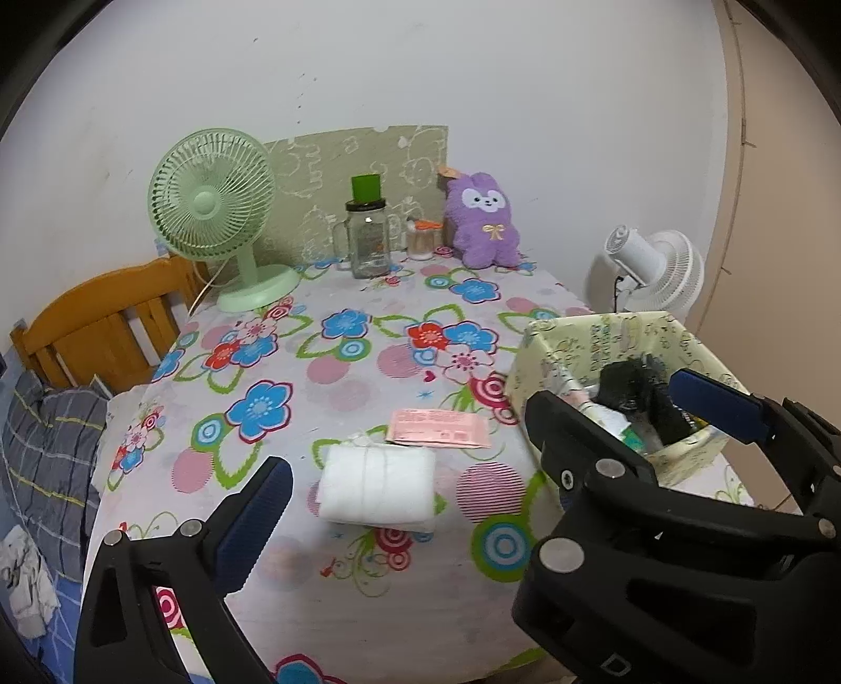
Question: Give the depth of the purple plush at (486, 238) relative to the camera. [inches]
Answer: 22.4 in

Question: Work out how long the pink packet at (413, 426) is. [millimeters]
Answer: 93 mm

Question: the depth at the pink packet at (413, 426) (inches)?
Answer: 11.6 in

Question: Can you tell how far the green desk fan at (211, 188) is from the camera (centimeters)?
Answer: 32.8 cm

